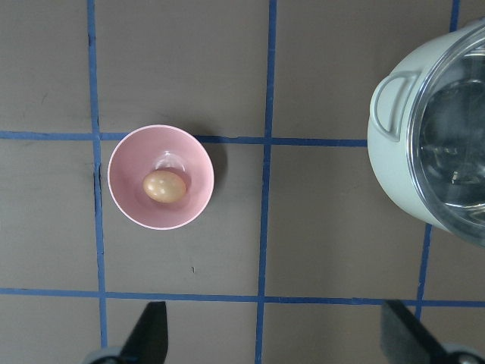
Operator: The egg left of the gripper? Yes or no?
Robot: yes
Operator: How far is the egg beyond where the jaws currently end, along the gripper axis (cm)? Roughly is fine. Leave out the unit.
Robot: 31
